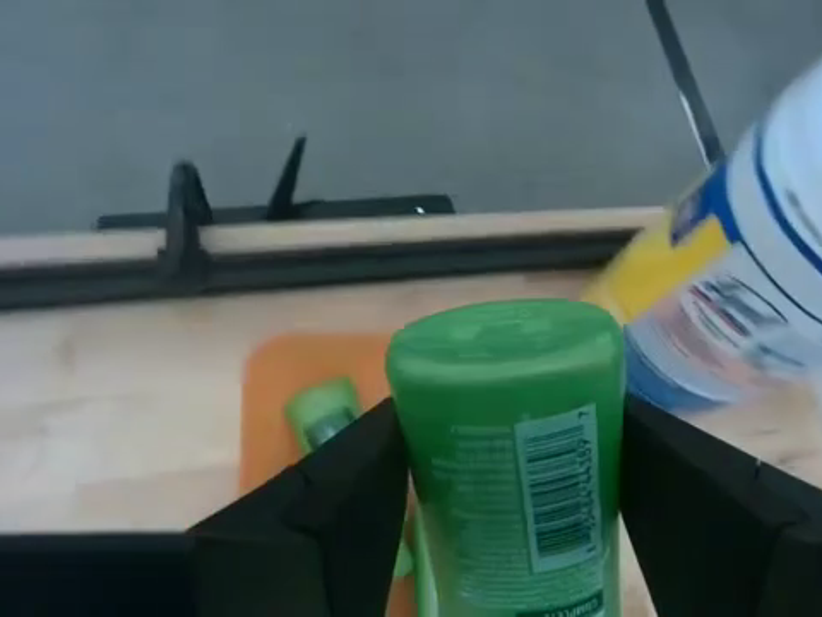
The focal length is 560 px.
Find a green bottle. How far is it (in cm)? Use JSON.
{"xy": [506, 377], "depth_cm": 7.7}
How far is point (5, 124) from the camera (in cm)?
121.2
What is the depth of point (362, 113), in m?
1.46
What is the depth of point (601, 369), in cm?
8.1
